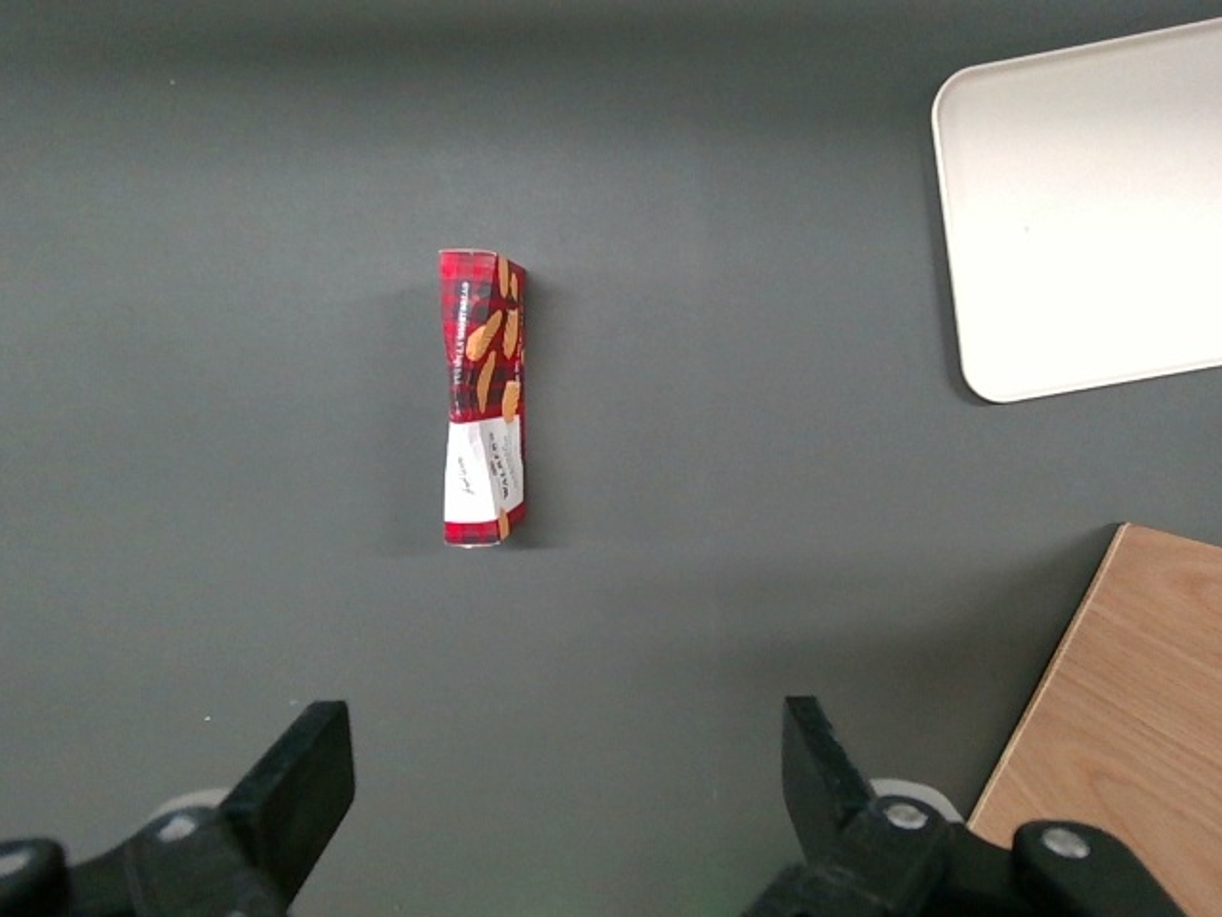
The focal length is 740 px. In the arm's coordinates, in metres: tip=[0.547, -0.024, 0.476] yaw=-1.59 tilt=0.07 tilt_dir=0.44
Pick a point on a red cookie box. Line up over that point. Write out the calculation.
Red cookie box: at (482, 398)
Spot straight below the gripper: (618, 474)
Error right in the picture ≈ -0.097 m
Error up in the picture ≈ 0.067 m
Picture right, in the arm's axes = (cos(yaw), sin(yaw)) = (cos(-1.59), sin(-1.59)) = (-0.019, -1.000)
Picture up, in the arm's axes = (-sin(yaw), cos(yaw)) = (1.000, -0.019)
Move = error right × picture right + error up × picture up = -0.097 × (-0.019, -1.000) + 0.067 × (1.000, -0.019) = (0.069, 0.096) m
New position = tip + move = (0.547, -0.024) + (0.069, 0.096) = (0.616, 0.072) m
Distance to move = √(0.069² + 0.096²) = 0.118 m
Lined up before moving (within 0.02 m)? 0.118 ≥ 0.02, so no
